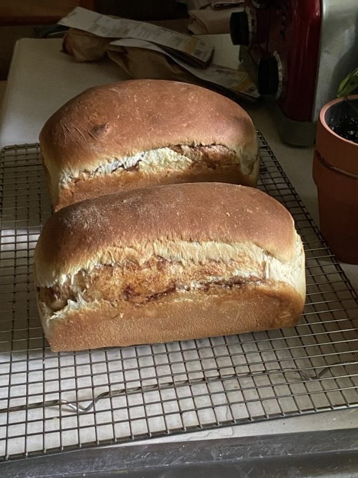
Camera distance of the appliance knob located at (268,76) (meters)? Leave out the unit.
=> 0.950
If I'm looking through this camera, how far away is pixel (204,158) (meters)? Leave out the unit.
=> 0.856
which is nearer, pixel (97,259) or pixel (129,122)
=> pixel (97,259)
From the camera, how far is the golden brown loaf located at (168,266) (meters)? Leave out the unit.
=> 0.695
